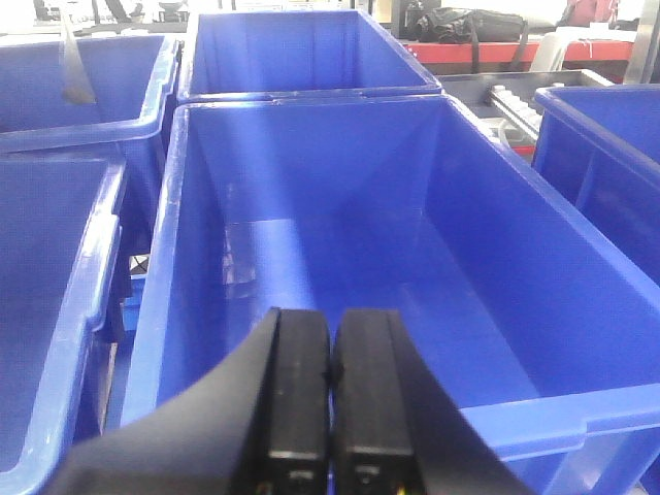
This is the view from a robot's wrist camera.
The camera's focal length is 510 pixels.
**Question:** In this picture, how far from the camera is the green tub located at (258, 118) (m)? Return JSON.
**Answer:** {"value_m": null}

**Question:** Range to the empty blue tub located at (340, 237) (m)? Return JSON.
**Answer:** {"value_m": 0.686}

